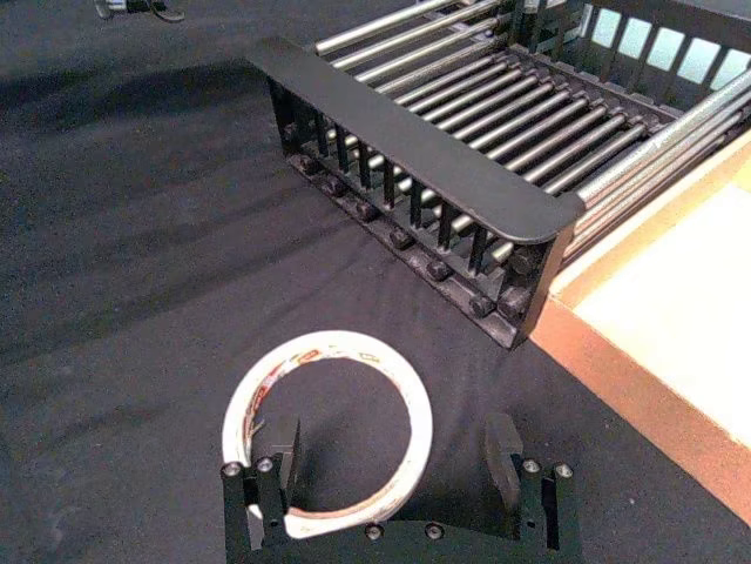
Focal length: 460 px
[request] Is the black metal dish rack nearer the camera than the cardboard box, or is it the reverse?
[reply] Pretty sure it's the cardboard box.
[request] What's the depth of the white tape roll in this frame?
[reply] Depth: 20.6 cm.
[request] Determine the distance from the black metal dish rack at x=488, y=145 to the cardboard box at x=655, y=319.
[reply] That's roughly 16.3 cm.
